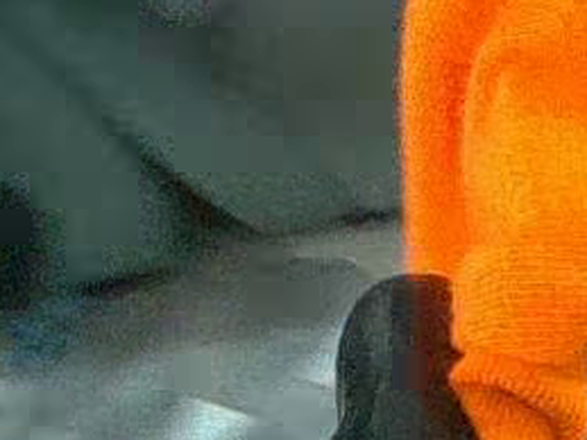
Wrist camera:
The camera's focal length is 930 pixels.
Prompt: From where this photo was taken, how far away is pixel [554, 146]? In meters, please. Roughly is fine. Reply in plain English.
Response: The z-distance from the camera to pixel [554, 146] is 0.07 m.

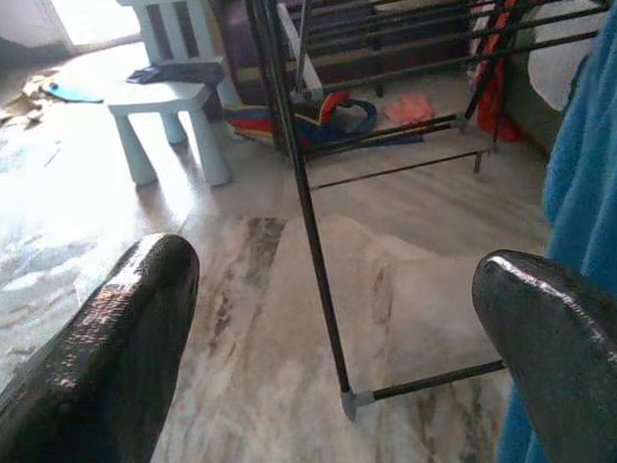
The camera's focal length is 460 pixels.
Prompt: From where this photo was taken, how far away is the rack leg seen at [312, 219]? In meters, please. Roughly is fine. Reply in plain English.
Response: The z-distance from the camera to the rack leg seen at [312, 219] is 0.63 m.

